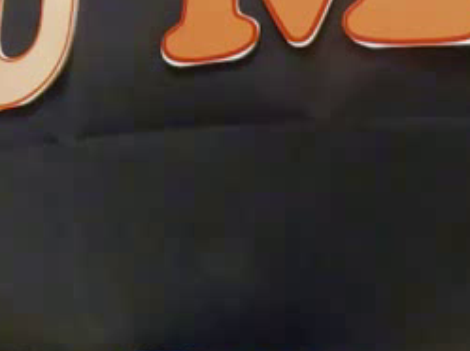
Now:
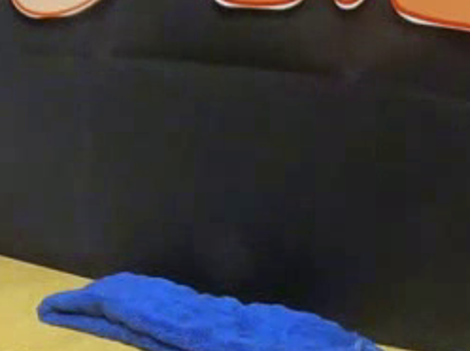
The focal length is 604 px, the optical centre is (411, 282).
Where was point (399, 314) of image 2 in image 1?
[422, 346]
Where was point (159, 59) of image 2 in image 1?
[126, 132]
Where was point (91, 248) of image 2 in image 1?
[102, 335]
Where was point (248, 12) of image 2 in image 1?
[203, 68]
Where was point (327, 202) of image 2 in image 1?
[326, 245]
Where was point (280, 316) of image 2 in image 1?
out of view
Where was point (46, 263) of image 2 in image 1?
out of view
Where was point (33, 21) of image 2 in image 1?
out of view
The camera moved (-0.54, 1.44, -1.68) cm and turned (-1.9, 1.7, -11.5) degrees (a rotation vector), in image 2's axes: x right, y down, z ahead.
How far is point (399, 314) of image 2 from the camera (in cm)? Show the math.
In image 1: (422, 346)
Lens distortion: too large to triangulate
Depth ≈ 66.9 cm
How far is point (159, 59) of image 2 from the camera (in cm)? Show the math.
In image 1: (126, 132)
Lens distortion: too large to triangulate
Depth ≈ 63.0 cm
